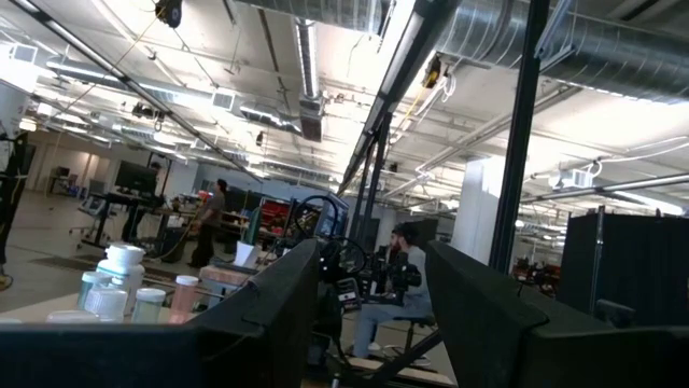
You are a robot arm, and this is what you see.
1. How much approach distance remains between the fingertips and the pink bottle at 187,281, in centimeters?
28.4 centimeters.
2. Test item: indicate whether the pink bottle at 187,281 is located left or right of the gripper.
Left.
